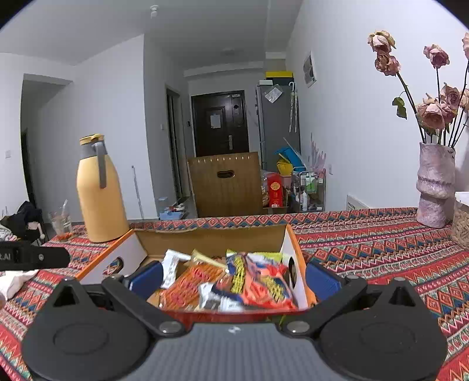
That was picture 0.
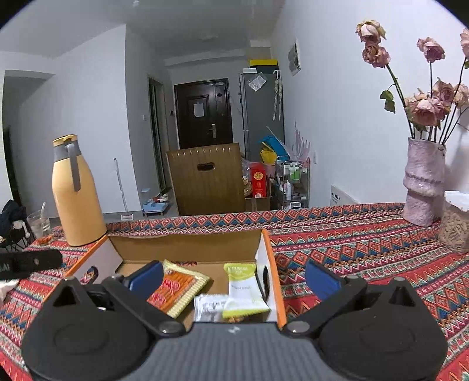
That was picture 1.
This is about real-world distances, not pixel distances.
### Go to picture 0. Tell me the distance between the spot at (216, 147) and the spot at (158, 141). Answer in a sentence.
Going straight from the spot at (216, 147) to the spot at (158, 141) covers 6.3 ft.

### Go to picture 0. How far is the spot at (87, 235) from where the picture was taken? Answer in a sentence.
The distance between the lens and the spot at (87, 235) is 2.0 ft.

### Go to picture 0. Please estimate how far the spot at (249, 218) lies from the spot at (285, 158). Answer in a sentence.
A straight line from the spot at (249, 218) to the spot at (285, 158) would be 7.2 ft long.

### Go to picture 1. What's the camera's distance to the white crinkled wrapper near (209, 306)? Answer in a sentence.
The white crinkled wrapper near (209, 306) is at a depth of 0.9 ft.

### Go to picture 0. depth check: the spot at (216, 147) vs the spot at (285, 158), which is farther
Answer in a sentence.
Of the pair the spot at (216, 147) and the spot at (285, 158), the one farther out is the spot at (216, 147).

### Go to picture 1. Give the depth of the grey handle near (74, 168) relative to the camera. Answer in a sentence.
The camera sees the grey handle near (74, 168) at a depth of 1.4 ft.

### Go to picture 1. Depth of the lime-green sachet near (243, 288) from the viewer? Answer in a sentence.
The picture puts the lime-green sachet near (243, 288) at a depth of 0.9 ft.

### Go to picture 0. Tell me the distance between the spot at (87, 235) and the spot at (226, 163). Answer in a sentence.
A straight line from the spot at (87, 235) to the spot at (226, 163) would be 2.6 ft long.

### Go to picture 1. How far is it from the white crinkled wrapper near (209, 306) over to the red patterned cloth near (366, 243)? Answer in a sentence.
Measured in 3D, the distance from the white crinkled wrapper near (209, 306) to the red patterned cloth near (366, 243) is 1.2 ft.

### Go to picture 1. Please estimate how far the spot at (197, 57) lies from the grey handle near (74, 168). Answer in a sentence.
The straight-line distance between the spot at (197, 57) and the grey handle near (74, 168) is 14.4 ft.

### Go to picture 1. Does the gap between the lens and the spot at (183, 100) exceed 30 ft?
no

